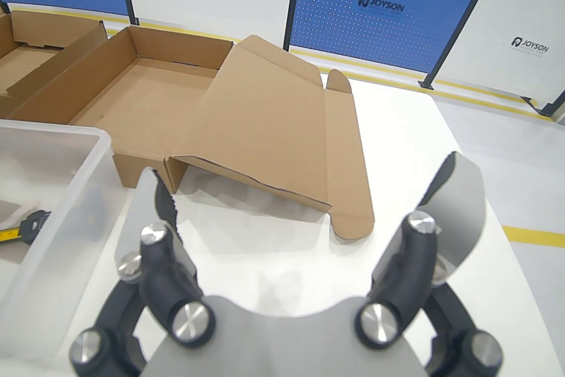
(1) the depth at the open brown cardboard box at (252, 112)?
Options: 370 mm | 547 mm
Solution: 370 mm
